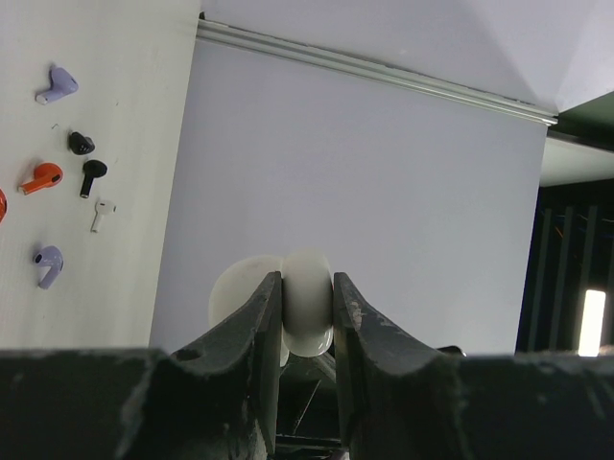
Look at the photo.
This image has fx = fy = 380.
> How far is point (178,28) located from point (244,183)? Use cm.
33 centimeters
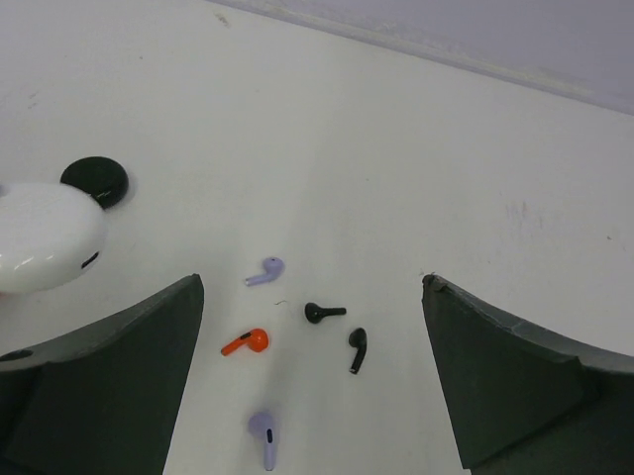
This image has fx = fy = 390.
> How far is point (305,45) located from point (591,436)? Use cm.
51 centimeters
